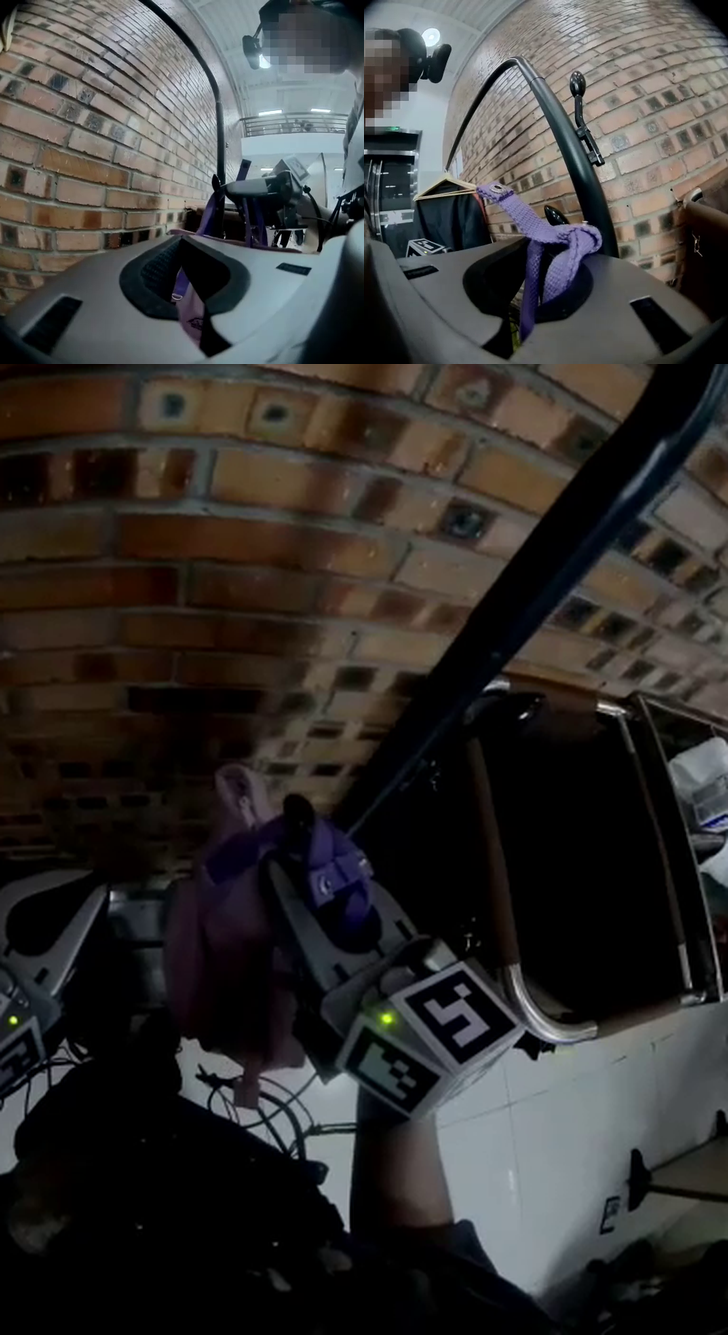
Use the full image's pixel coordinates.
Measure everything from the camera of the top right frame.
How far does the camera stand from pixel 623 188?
0.27 metres

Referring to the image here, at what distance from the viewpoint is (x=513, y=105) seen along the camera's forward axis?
48.6 centimetres

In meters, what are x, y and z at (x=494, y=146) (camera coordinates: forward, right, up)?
(0.572, -0.301, 0.210)

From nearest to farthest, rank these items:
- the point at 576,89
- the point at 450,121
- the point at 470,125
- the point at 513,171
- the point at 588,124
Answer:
1. the point at 576,89
2. the point at 588,124
3. the point at 513,171
4. the point at 470,125
5. the point at 450,121

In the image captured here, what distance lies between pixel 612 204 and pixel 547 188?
0.715ft

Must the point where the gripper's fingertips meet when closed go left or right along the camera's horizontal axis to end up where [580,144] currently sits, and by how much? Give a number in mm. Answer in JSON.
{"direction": "right", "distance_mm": 62}

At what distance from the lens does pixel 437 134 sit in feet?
5.59

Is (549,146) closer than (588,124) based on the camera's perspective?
No

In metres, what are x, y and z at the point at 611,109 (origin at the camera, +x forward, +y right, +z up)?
(0.272, 0.205, 0.220)

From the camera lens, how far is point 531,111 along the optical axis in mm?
427

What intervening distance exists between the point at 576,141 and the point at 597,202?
0.235 ft

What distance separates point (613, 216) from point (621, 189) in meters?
0.08

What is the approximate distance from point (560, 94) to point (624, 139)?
28.5 centimetres

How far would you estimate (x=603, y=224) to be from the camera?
11.0 centimetres

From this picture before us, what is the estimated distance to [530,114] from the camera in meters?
0.43

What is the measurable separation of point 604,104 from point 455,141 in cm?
64.3

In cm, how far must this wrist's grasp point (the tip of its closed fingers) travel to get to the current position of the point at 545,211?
3.8

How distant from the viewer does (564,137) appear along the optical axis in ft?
0.39

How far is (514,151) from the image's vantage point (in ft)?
1.58

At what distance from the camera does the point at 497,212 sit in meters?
0.57

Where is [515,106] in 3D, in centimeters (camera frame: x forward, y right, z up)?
(47.7, -14.8, 39.2)

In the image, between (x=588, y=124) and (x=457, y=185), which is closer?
(x=588, y=124)

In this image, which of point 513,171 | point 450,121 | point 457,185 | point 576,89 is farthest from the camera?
point 450,121

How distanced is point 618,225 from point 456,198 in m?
0.83

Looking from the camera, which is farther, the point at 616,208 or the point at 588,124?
the point at 588,124

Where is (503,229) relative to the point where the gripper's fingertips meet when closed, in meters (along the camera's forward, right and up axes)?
(0.437, -0.211, -0.214)

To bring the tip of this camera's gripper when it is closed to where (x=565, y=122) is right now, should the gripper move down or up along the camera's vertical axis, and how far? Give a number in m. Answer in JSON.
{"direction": "up", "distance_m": 0.123}
